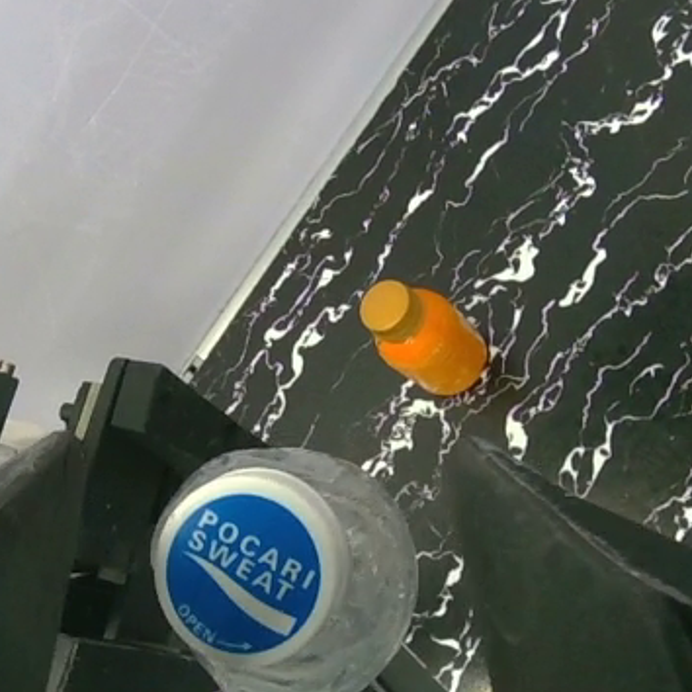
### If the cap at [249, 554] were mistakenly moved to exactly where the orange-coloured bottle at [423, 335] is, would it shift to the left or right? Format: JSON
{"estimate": "right"}

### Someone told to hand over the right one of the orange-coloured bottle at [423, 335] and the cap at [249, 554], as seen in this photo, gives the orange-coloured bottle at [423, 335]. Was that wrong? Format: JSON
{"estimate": "no"}

